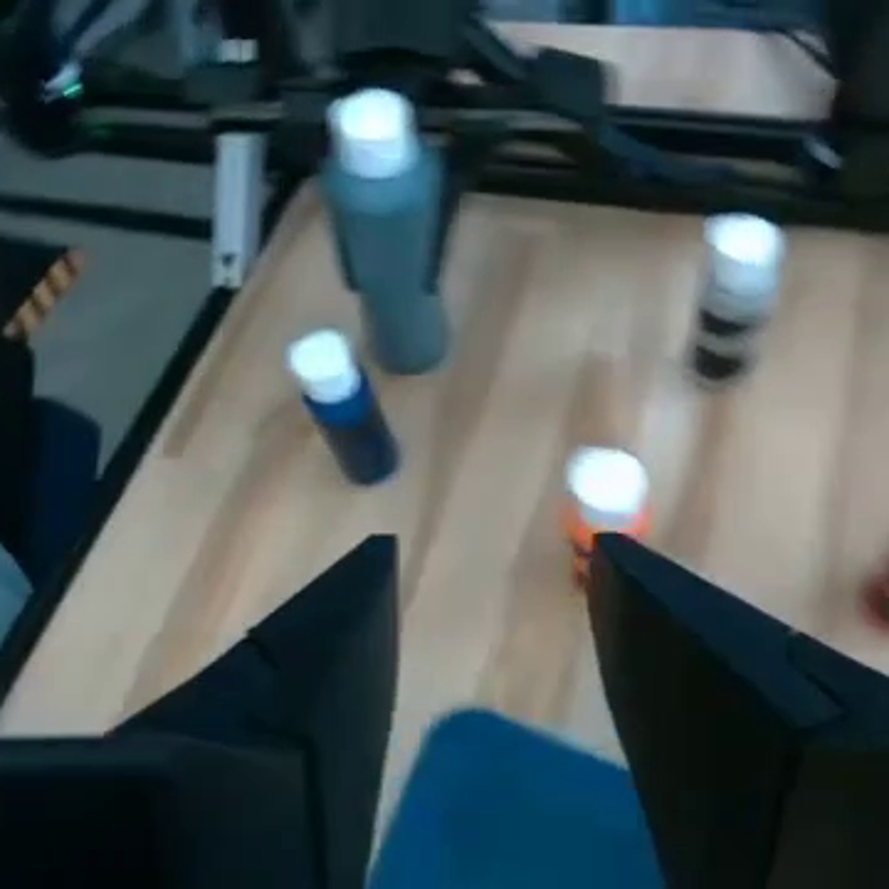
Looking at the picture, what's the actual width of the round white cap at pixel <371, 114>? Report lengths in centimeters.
About 3.6 centimeters across.
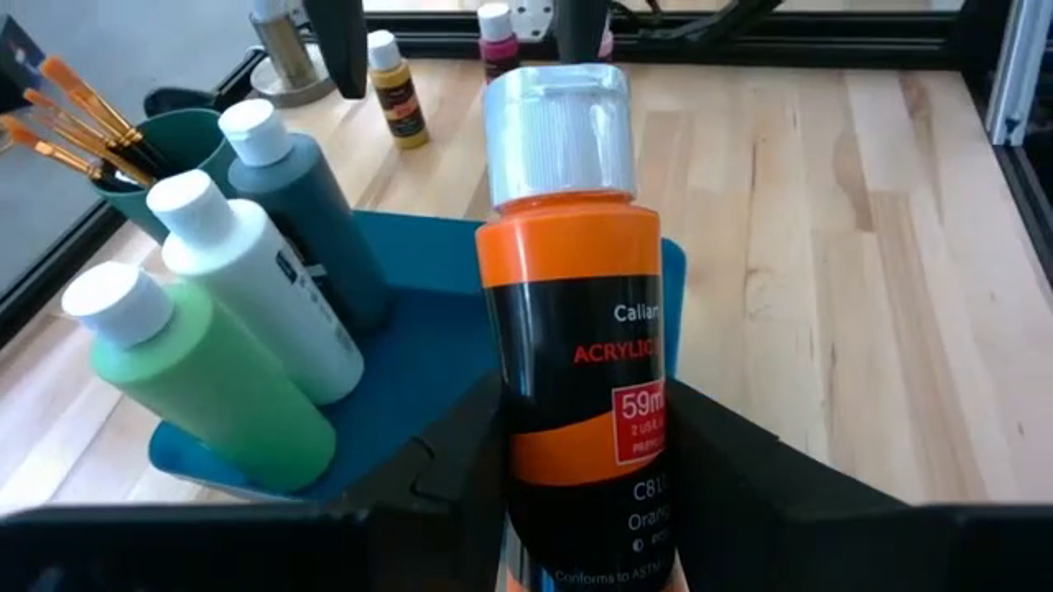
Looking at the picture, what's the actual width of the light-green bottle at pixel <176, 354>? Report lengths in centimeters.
About 5.0 centimeters across.
